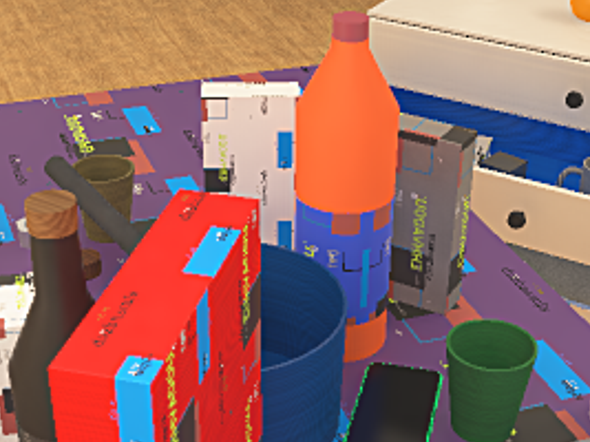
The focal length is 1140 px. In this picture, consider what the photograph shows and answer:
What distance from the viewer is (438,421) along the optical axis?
97.1cm

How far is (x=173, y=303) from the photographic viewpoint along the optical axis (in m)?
0.624

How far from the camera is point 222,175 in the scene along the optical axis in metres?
1.133

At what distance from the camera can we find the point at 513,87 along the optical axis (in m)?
1.877

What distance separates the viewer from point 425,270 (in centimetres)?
110.3

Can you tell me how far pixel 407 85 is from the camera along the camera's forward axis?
6.493 ft

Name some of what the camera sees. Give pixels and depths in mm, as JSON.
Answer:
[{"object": "box", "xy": [253, 149], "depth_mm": 1121}]
